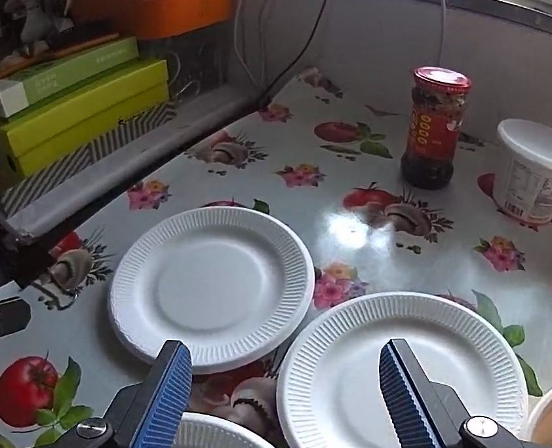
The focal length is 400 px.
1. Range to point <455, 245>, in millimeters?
379 millimeters.
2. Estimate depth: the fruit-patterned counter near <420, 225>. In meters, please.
0.40 meters.
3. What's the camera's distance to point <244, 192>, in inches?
18 inches.
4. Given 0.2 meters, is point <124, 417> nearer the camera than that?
Yep.
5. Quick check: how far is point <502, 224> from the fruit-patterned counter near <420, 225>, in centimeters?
10 centimeters.
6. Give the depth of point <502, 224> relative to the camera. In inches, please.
16 inches.
